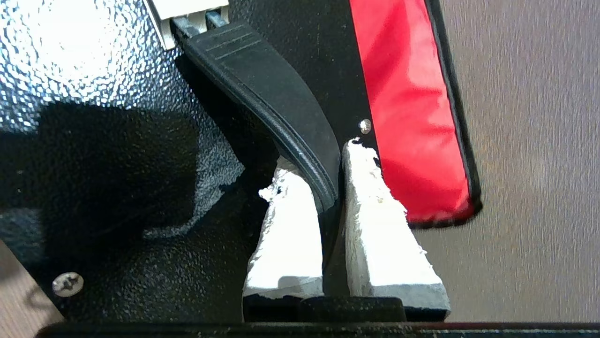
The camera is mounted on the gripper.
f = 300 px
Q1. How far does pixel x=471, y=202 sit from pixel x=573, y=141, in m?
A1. 0.10 m

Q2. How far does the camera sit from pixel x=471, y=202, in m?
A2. 0.30 m

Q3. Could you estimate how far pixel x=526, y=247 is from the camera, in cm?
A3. 27 cm

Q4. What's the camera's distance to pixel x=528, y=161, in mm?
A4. 250 mm

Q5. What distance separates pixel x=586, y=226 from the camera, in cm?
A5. 23 cm

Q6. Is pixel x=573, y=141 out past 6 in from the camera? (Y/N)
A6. Y

